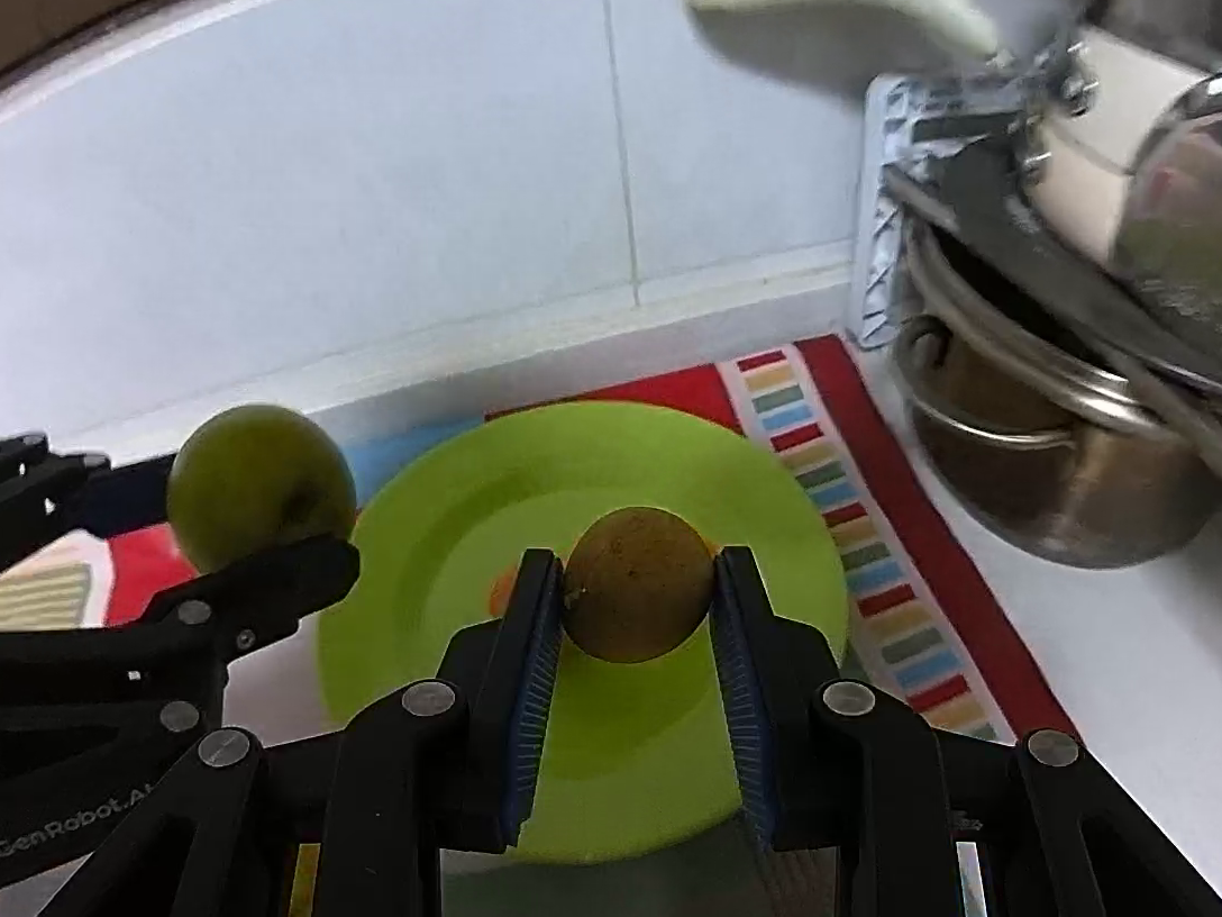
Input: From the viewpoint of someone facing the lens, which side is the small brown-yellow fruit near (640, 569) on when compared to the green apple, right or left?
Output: Left
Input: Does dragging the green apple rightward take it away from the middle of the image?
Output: No
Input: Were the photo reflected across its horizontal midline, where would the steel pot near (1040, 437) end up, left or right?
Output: Right
